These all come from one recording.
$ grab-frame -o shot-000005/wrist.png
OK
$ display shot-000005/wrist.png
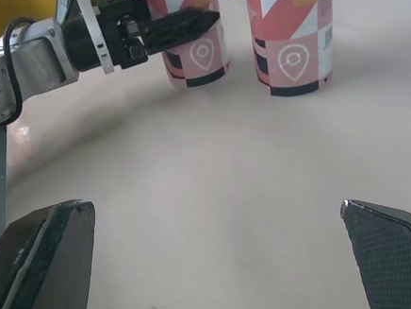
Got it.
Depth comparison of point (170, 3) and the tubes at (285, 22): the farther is point (170, 3).
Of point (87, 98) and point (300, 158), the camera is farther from point (87, 98).
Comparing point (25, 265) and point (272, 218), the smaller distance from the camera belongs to point (25, 265).
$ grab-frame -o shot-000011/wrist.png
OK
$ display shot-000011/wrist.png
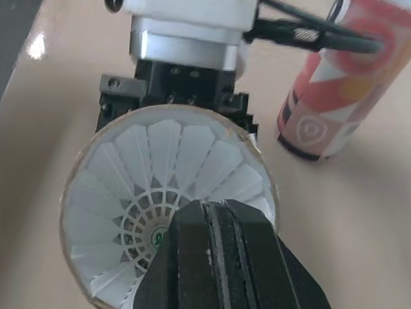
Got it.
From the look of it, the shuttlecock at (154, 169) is 132 mm from the camera.
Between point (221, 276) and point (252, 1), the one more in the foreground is point (221, 276).
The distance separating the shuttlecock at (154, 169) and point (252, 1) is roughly 82 mm.
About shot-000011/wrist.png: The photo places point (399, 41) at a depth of 234 mm.
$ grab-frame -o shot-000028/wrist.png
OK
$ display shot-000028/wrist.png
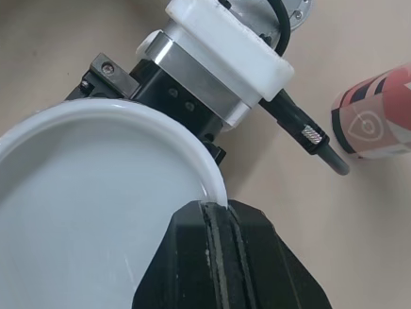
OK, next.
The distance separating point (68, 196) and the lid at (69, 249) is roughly 14 mm.
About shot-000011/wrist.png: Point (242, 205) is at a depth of 85 mm.
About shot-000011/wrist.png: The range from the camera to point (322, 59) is 262 mm.
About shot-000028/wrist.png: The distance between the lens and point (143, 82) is 146 mm.
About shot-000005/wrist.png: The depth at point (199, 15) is 322 mm.
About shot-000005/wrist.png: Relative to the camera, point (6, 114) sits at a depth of 317 mm.
